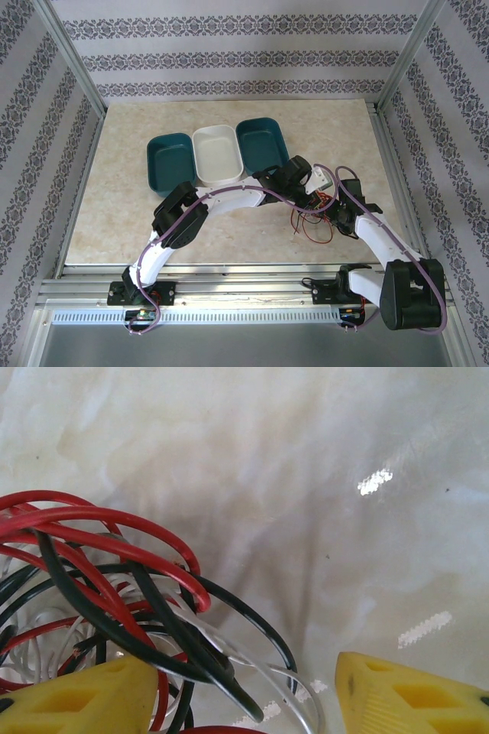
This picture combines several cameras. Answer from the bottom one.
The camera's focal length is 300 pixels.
**i need the depth for the spot at pixel x=355, y=640**
4.1 in.

**I want to know how far the pale marbled tabletop located at x=305, y=481 is from the camera.**
4.1 in.

**What's the distance to the spot at pixel x=143, y=577 from the camera position?**
3.2 in.

**If I'm looking through this camera, how far away is the spot at pixel x=15, y=523?**
3.2 in.

**Between the spot at pixel x=134, y=530 and the spot at pixel x=401, y=560, which is further from where the shot was taken?**
The spot at pixel x=134, y=530.

**So how far away from us is the spot at pixel x=293, y=496 in this picture?**
4.1 in.

